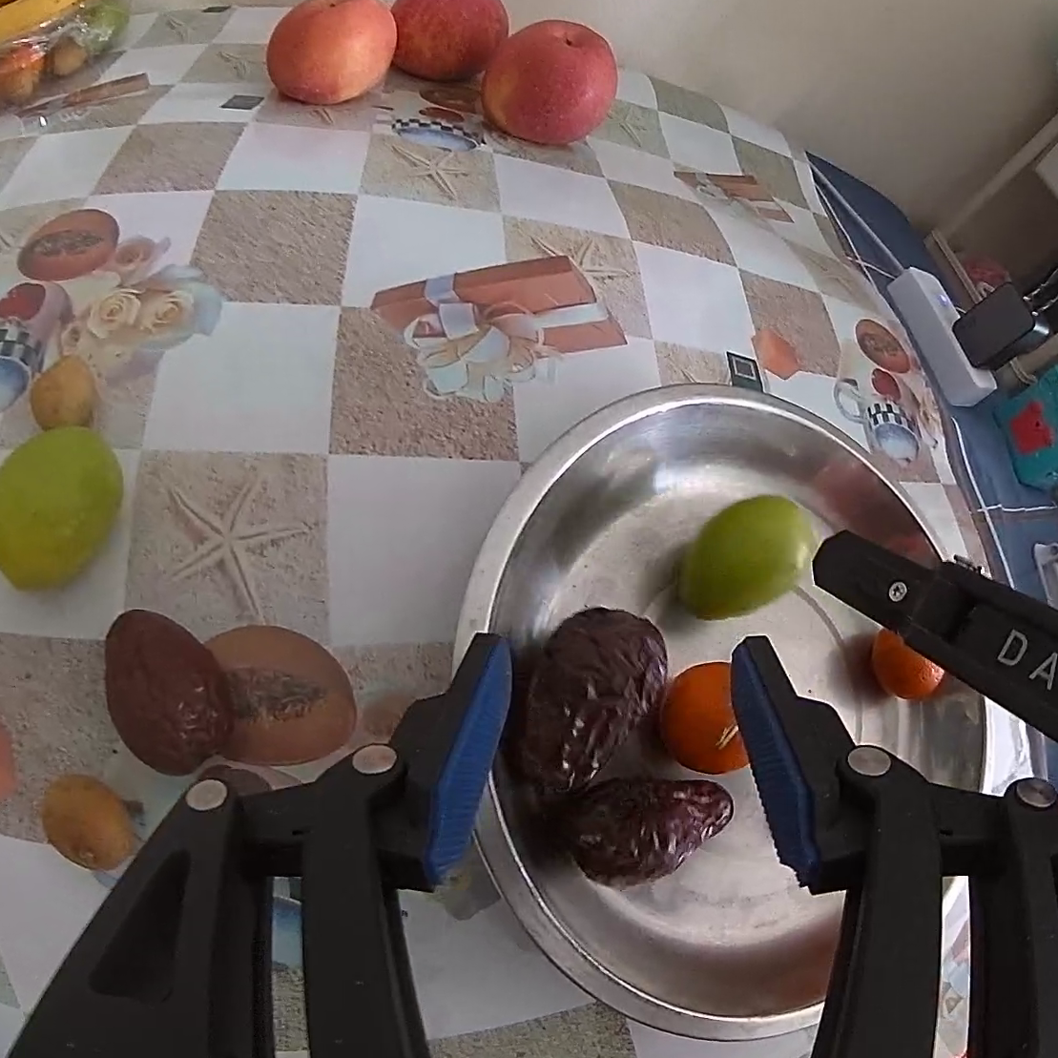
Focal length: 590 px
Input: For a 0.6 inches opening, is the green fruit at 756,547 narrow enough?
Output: no
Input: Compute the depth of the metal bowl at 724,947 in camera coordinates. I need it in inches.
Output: 5.8 inches
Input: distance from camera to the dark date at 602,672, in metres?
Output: 0.149 metres
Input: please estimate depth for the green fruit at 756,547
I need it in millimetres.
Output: 174 millimetres
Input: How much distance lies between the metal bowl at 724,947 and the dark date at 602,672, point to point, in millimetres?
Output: 109 millimetres
